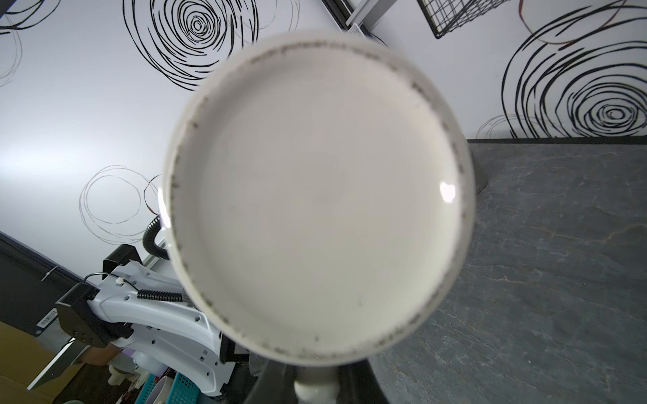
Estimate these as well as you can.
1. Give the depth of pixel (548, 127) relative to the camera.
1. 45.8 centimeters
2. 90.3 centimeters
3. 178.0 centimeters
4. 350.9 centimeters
1
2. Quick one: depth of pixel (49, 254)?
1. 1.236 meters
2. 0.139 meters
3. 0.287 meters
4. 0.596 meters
4
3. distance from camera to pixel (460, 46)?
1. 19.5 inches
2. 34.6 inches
1
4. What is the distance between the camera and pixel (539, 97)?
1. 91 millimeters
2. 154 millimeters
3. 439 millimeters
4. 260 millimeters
3
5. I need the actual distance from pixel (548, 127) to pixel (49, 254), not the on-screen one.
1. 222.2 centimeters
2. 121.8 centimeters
2
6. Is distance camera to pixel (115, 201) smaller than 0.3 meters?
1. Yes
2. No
2
